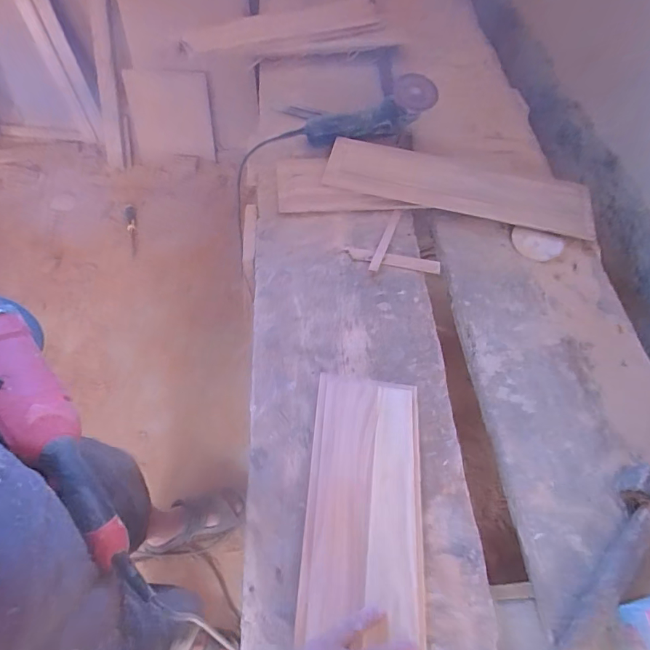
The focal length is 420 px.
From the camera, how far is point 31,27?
1.828m

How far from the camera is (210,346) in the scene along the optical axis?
1.505 m

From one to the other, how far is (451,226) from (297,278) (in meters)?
0.346

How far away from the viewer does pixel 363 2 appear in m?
1.301

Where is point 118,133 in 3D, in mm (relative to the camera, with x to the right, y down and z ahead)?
(-988, -918, 2023)

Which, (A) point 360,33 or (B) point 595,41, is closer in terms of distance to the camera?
(A) point 360,33

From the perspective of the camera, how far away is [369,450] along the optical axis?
1.924 ft

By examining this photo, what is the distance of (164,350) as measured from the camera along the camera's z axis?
1.469 m

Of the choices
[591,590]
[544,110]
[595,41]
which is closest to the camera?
[591,590]

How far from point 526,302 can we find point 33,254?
5.720 ft

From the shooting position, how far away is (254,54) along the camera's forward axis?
1264 mm

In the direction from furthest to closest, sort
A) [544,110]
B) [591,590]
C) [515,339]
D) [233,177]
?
[233,177] > [544,110] > [515,339] > [591,590]

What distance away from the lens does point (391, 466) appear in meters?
0.581

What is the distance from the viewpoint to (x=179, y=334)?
1.513 m

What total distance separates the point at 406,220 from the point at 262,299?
0.344 m

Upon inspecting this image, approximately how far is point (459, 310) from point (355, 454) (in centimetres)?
33.8

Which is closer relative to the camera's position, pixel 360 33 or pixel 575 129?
pixel 575 129

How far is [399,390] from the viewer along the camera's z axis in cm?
63.7

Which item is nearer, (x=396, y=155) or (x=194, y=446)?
(x=396, y=155)

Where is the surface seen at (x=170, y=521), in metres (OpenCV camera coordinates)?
(-0.375, 0.477, 1.024)

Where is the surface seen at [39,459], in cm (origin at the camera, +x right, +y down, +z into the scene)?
(-28.9, 13.7, 42.7)

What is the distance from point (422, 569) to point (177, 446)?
3.109 feet

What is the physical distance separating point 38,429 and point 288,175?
66.4 cm
